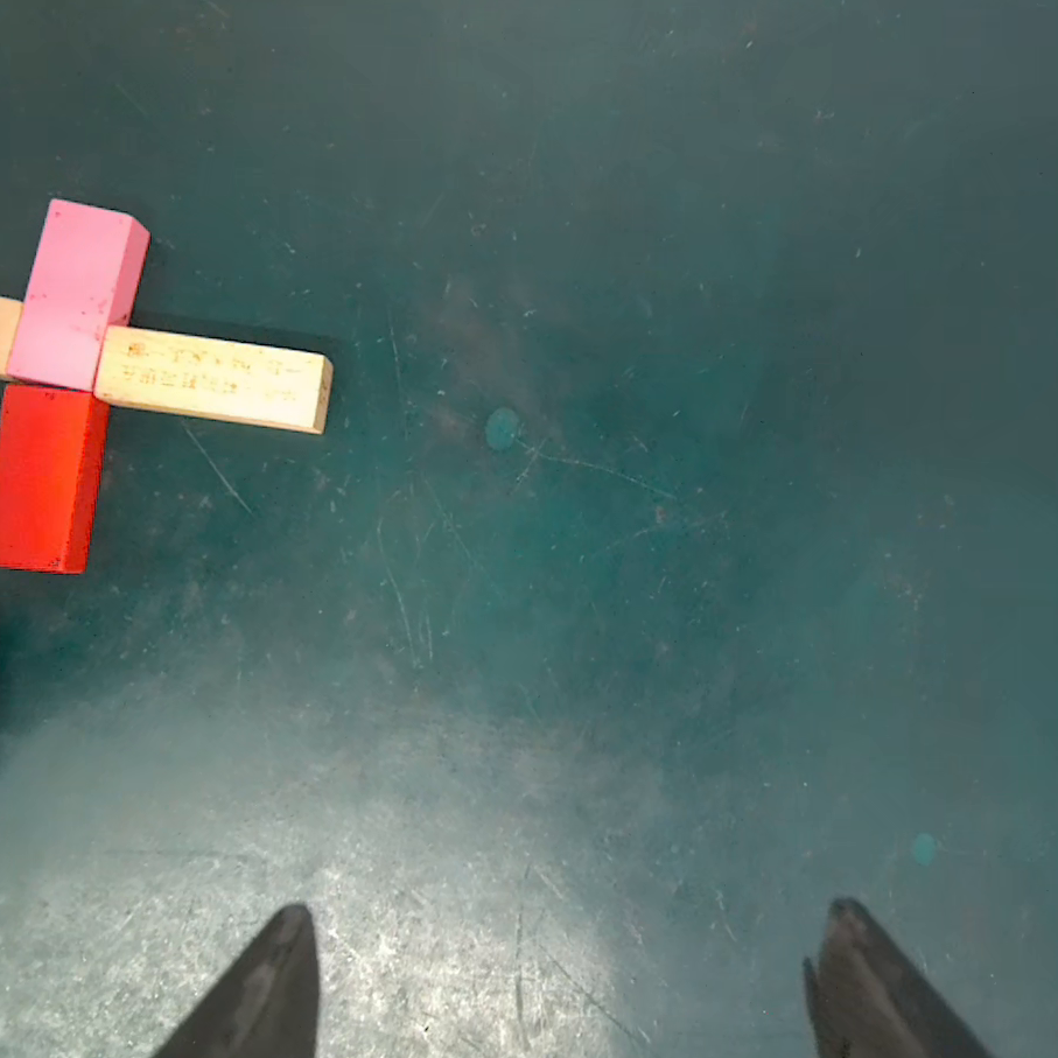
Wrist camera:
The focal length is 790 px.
the red block near (47,461) camera range	0.273 m.
max dimension of the pink block near (93,247)	0.063 m.
depth reading for the pink block near (93,247)	0.282 m.
